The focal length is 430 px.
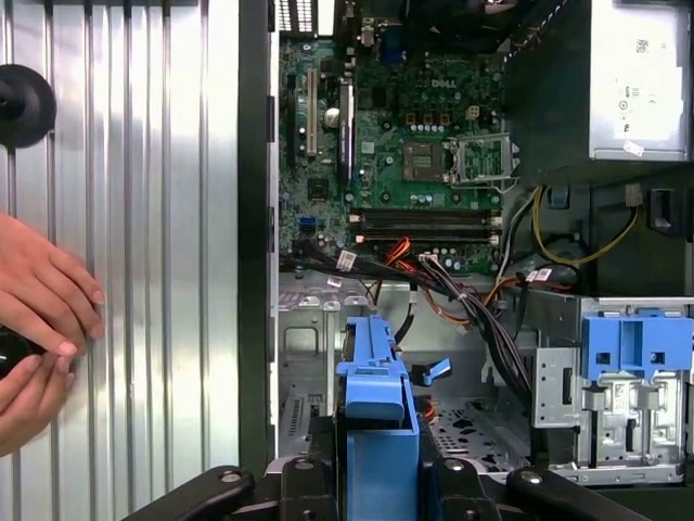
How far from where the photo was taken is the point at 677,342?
1.026ft

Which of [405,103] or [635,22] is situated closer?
[635,22]

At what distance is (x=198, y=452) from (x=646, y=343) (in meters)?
0.434

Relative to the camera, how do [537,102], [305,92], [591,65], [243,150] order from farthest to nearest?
[305,92] → [537,102] → [591,65] → [243,150]

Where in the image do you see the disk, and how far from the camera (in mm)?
(377,418), 125 mm

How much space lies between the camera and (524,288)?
15.38 inches

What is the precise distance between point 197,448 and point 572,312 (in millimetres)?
396

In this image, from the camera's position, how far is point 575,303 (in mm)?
329

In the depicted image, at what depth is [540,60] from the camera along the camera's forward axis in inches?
15.44

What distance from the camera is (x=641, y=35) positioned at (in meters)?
0.327

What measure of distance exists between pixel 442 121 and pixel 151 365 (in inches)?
15.88

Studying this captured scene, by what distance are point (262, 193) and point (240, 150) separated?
33mm

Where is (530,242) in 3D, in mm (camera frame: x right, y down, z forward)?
(204, -25, 470)

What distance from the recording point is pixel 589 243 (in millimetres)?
474

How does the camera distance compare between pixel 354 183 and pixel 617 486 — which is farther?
pixel 354 183

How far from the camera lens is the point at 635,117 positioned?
0.327m

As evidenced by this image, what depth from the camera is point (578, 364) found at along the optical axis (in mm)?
320

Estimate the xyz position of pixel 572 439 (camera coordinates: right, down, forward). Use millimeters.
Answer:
(176, 134, 330)
